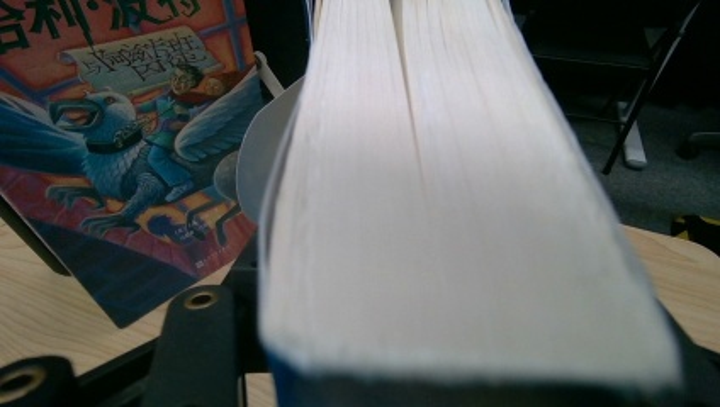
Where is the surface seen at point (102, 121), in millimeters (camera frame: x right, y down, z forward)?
(-156, -51, 223)

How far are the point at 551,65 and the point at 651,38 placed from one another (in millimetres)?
492

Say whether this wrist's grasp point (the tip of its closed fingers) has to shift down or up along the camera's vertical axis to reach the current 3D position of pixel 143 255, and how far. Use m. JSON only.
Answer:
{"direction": "down", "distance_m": 0.029}

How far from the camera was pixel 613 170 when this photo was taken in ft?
4.61

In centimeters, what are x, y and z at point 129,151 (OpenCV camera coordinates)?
(-15.0, -3.5, 24.0)

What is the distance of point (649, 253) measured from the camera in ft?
1.08

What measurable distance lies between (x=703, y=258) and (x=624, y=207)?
1.12 metres

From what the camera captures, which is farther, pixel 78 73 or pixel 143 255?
pixel 143 255

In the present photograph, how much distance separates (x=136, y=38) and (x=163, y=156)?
0.08 m

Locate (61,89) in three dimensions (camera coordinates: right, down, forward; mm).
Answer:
(-164, -64, 203)

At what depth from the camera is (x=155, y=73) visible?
0.23 meters

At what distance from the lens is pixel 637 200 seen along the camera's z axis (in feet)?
4.21

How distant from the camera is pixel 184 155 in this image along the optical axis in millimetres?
269

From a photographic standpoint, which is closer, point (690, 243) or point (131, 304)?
point (131, 304)

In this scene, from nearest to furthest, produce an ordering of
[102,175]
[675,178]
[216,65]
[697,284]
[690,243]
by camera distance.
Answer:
[102,175], [216,65], [697,284], [690,243], [675,178]

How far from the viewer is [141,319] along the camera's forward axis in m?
0.29

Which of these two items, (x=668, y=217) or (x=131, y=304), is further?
(x=668, y=217)

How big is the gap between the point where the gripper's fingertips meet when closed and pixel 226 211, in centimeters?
23.3

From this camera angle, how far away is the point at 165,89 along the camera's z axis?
0.789 ft

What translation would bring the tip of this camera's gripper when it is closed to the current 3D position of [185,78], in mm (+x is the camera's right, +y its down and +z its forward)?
(-125, -93, 133)

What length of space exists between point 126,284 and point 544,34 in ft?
5.03

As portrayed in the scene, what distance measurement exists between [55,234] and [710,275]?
1.622 feet

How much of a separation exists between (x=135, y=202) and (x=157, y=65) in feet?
0.31

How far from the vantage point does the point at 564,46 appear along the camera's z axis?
1.27m

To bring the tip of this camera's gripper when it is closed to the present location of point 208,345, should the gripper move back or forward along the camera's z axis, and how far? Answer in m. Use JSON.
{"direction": "back", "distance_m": 0.054}

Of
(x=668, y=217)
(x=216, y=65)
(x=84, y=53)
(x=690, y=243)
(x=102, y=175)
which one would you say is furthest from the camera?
(x=668, y=217)

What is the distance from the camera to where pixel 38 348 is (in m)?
0.27
